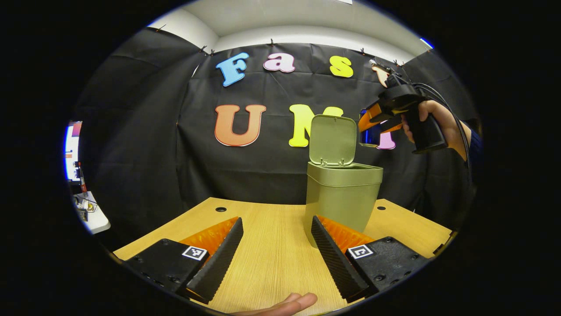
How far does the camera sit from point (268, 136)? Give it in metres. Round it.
0.77 metres or so.
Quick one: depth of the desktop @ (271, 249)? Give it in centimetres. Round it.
The desktop @ (271, 249) sits about 33 centimetres away.
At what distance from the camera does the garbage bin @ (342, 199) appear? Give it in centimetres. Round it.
Roughly 30 centimetres.
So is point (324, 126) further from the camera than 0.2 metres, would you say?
Yes.
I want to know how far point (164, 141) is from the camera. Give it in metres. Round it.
Roughly 0.58 metres from the viewpoint.
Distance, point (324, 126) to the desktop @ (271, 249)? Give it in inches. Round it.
Best guess: 19 inches.
